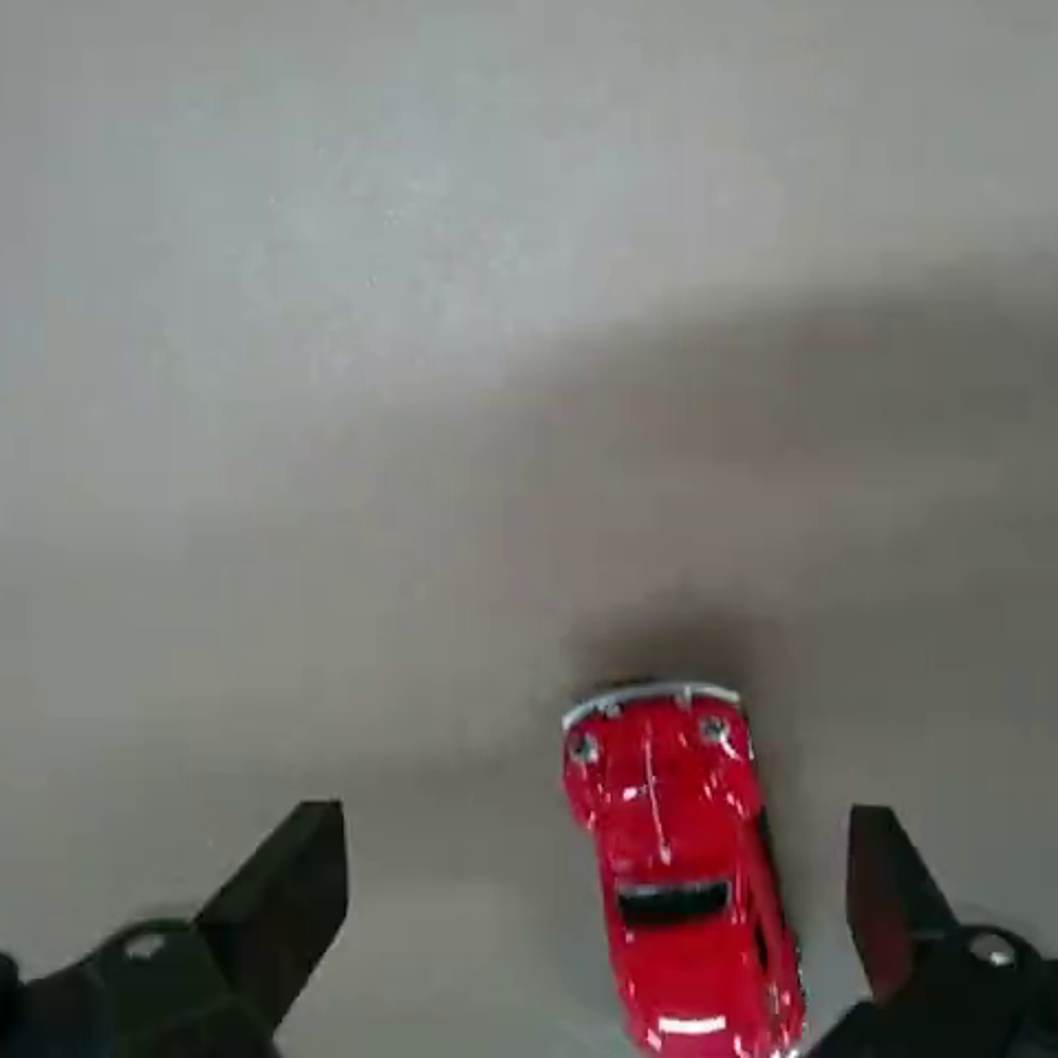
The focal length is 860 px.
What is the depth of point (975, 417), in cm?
18.6
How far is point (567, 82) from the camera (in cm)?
17.3
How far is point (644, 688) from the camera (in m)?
0.20
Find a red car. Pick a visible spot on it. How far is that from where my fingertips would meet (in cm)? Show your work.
Where the fingertips would meet: at (602, 818), depth ≈ 15.6 cm
Red car: at (660, 772), depth ≈ 19.3 cm
Forward = object depth − fingertip depth = 19.3 − 15.6 = 3.7 cm
Right of the fingertips ≈ 1.1 cm
Down from the fingertips ≈ 0.2 cm
Straight-line distance = √(forward² + right² + down²) = √(3.7² + 1.1² + 0.2²) = 3.9 cm
